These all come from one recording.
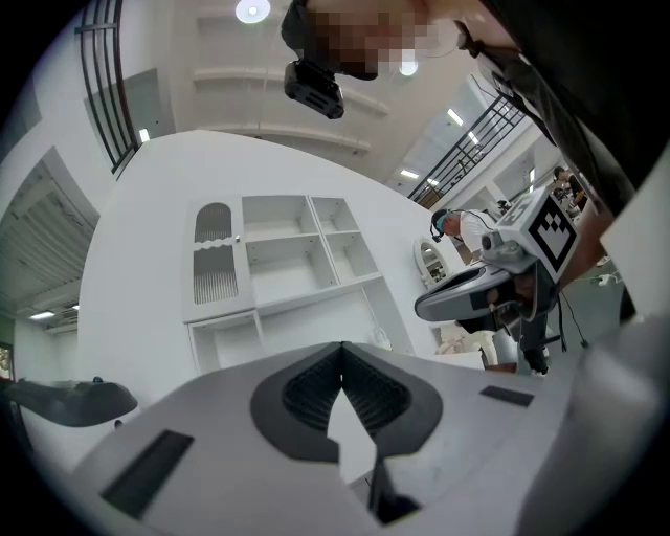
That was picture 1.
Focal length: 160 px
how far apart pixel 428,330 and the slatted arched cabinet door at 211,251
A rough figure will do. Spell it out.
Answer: one thousand five hundred sixty-seven millimetres
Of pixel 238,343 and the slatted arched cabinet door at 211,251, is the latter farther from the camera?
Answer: nope
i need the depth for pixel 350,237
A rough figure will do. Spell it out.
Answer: one thousand twenty-two millimetres
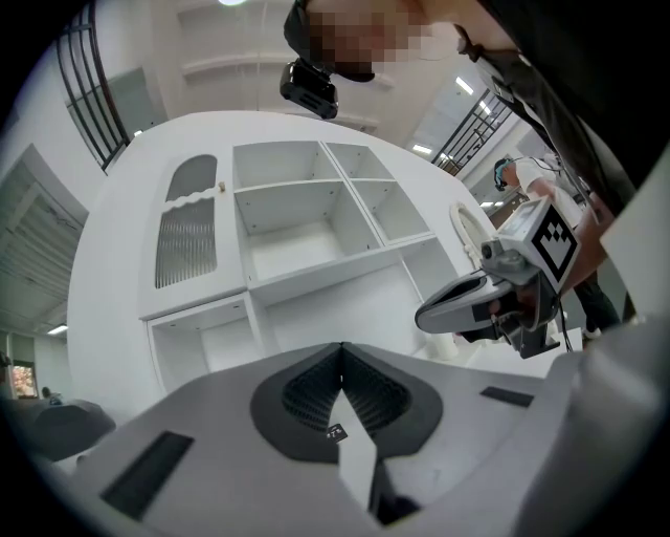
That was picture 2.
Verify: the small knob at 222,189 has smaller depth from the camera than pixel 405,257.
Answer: yep
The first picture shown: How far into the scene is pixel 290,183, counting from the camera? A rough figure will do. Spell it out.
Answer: one thousand three hundred seventeen millimetres
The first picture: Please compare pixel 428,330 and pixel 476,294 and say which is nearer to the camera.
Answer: pixel 476,294
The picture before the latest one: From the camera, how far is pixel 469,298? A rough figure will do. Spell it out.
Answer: one hundred twenty-six millimetres
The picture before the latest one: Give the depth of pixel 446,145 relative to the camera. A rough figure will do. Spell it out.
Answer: three thousand eight hundred sixty-five millimetres
